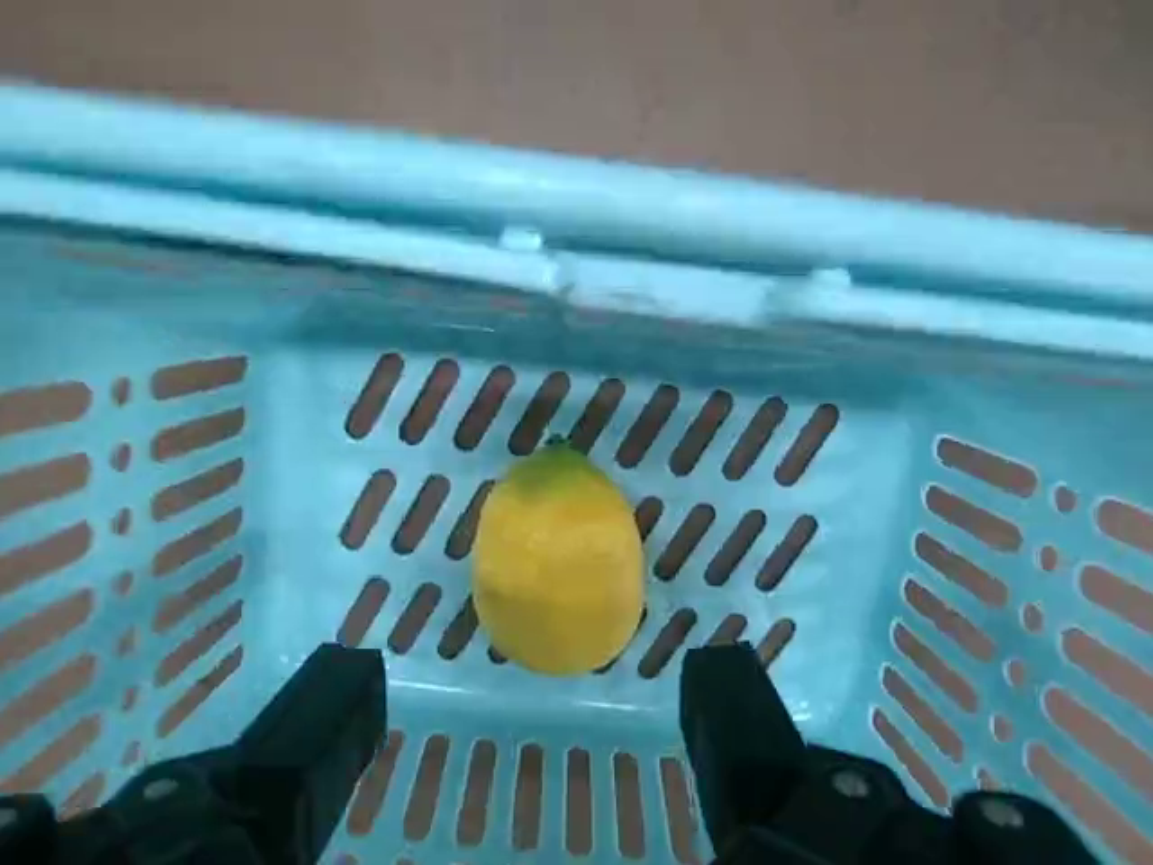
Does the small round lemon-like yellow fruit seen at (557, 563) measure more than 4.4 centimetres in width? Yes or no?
Yes
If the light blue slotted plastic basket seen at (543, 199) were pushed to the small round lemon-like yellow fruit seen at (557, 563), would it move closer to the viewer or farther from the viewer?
farther
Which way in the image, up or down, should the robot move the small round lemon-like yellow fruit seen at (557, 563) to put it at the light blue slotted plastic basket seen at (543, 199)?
up
